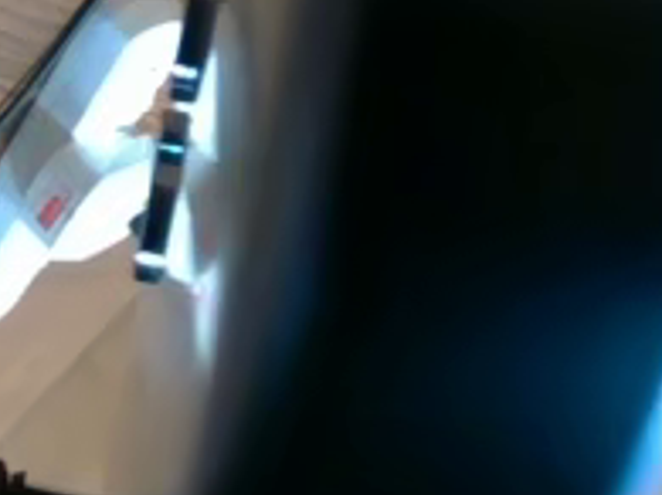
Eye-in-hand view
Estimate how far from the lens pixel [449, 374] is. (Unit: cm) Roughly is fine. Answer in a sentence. The camera sees pixel [449, 374] at a depth of 4 cm.
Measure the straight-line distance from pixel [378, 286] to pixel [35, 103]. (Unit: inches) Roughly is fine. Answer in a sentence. Measured in 3D, the distance from pixel [378, 286] to pixel [35, 103] is 17 in.
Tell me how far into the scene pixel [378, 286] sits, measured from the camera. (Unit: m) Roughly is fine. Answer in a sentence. The range from the camera to pixel [378, 286] is 0.04 m.
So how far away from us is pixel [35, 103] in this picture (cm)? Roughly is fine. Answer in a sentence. The range from the camera to pixel [35, 103] is 45 cm.
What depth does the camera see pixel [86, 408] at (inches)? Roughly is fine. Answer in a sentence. Pixel [86, 408] is at a depth of 37 in.
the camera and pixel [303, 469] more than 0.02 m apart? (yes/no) yes
